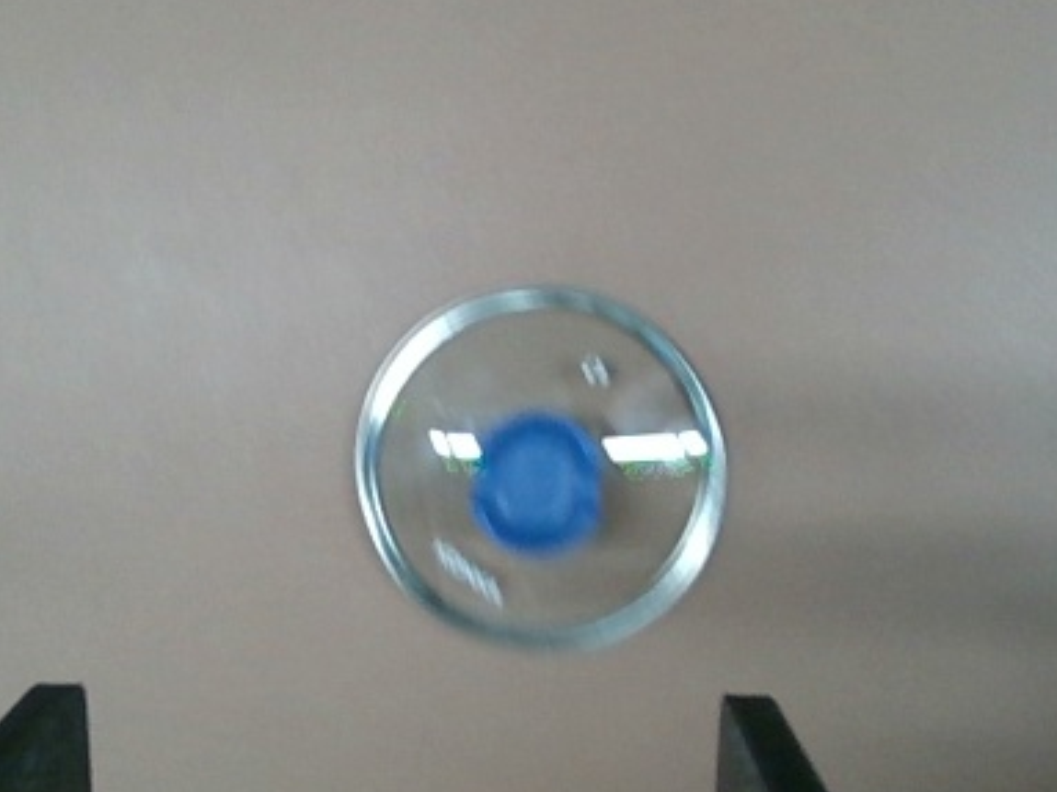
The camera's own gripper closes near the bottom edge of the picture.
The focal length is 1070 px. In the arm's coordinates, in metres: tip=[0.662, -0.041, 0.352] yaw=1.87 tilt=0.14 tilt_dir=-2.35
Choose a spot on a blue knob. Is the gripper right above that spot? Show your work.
Blue knob: at (534, 498)
Where the gripper would land: (496, 519)
Error right in the image: about 0.016 m
Error up in the image: about 0.010 m
Image right, in the arm's axes = (cos(yaw), sin(yaw)) = (cos(1.87), sin(1.87)) = (-0.295, 0.956)
Image up, in the arm's axes = (-sin(yaw), cos(yaw)) = (-0.956, -0.295)
Move = error right * image right + error up * image up = 0.016 * (-0.295, 0.956) + 0.010 * (-0.956, -0.295) = (-0.014, 0.012) m
New position = tip + move = (0.662, -0.041) + (-0.014, 0.012) = (0.648, -0.029) m
Distance to move = sqrt((-0.014)^2 + 0.012^2) = 0.018 m
Lined up (within 0.02 m)? 0.018 < 0.02, so yes
